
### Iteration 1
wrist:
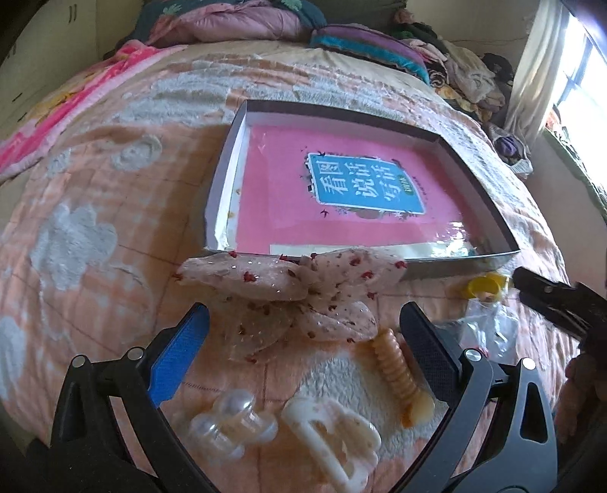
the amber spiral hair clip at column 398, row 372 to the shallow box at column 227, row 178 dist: 0.195 m
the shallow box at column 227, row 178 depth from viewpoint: 0.180 m
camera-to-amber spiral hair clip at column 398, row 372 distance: 0.128 m

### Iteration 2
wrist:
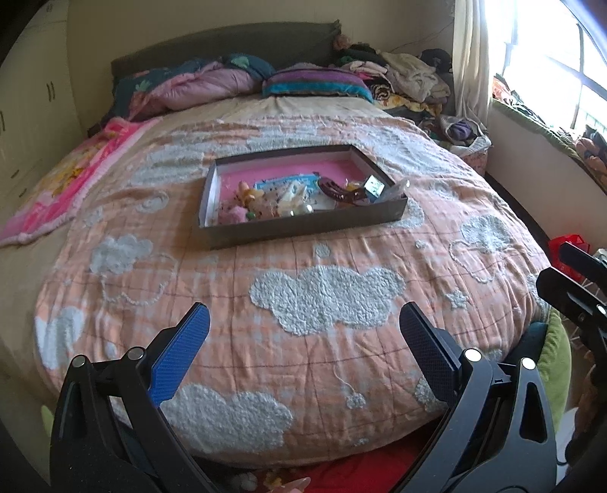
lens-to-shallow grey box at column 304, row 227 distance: 0.313 m
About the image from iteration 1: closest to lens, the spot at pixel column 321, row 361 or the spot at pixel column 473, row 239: The spot at pixel column 321, row 361
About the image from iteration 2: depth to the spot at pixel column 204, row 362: 0.203 m
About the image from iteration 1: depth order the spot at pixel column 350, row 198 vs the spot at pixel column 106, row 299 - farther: The spot at pixel column 350, row 198
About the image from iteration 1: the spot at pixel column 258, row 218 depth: 0.188 m
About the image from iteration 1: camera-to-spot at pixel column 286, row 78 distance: 0.404 m
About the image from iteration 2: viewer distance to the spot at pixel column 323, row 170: 0.457 m
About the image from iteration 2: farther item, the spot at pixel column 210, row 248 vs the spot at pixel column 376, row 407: The spot at pixel column 210, row 248
